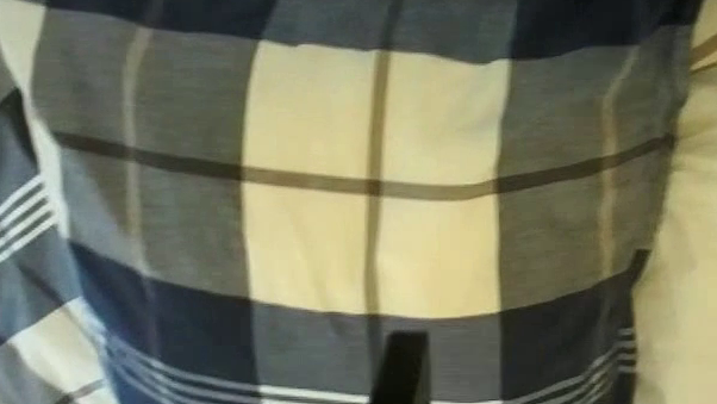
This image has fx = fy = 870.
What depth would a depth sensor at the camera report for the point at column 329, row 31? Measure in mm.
514
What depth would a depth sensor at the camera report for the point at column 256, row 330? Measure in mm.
552
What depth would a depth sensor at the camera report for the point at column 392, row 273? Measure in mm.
510
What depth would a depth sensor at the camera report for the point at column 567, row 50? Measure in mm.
477
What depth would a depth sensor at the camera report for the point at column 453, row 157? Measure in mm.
483
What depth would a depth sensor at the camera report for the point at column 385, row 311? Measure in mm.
519
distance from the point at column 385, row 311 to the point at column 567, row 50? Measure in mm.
184
